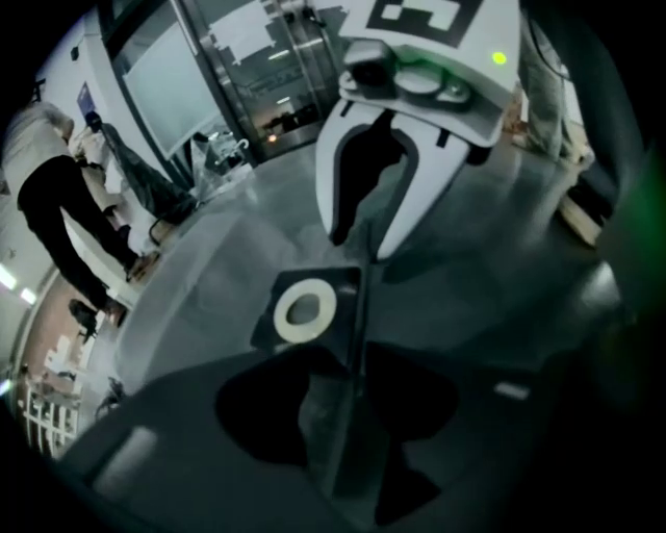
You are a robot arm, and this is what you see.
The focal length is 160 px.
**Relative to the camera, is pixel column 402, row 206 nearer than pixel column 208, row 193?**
yes

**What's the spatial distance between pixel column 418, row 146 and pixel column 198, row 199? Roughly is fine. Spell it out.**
one thousand six hundred eighty-four millimetres

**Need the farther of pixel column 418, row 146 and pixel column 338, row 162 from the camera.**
pixel column 338, row 162

